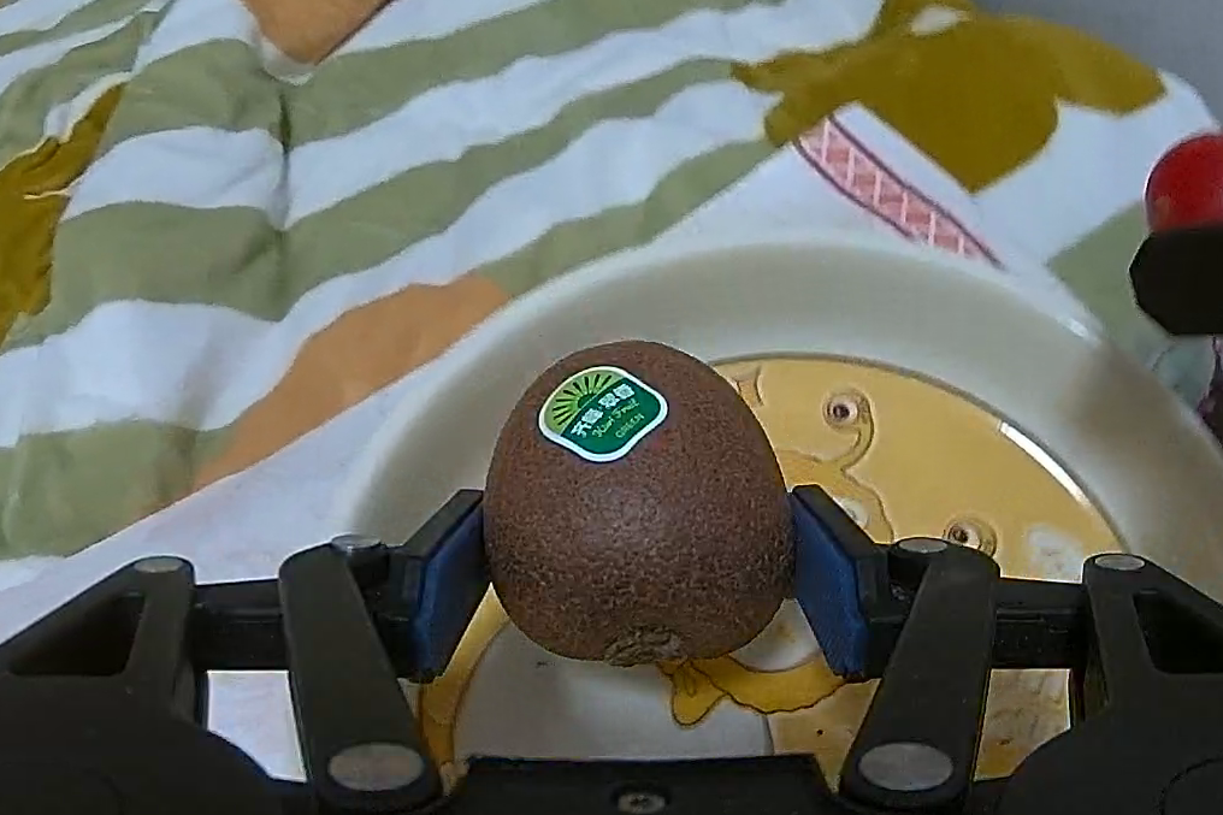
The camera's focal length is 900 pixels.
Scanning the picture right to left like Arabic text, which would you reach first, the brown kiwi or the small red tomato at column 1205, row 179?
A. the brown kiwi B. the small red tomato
B

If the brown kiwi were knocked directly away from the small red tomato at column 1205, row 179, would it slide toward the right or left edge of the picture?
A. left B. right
A

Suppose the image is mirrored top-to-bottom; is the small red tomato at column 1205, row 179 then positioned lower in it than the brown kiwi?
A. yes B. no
A

